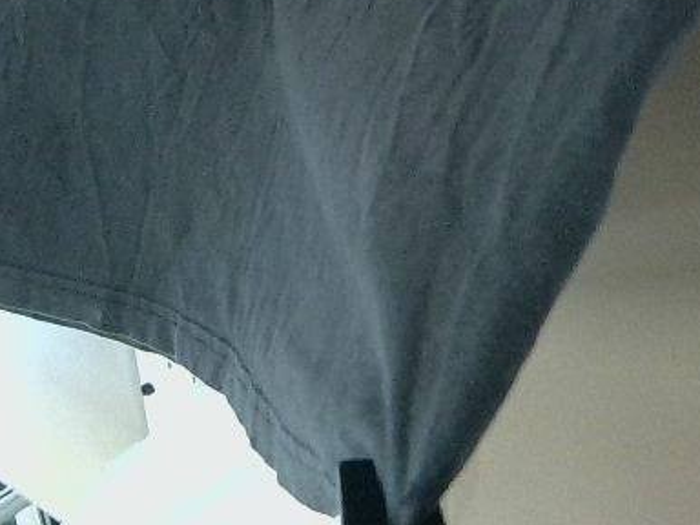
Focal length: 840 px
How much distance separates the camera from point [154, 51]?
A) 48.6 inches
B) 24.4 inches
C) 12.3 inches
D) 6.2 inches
C
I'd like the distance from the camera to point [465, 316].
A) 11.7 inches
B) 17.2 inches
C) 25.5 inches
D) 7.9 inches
D
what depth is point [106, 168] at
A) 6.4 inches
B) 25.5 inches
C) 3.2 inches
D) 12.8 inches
D
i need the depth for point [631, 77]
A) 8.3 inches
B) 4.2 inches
A
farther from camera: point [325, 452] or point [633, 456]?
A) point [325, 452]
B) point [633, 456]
B
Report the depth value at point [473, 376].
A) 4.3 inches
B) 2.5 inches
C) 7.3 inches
C
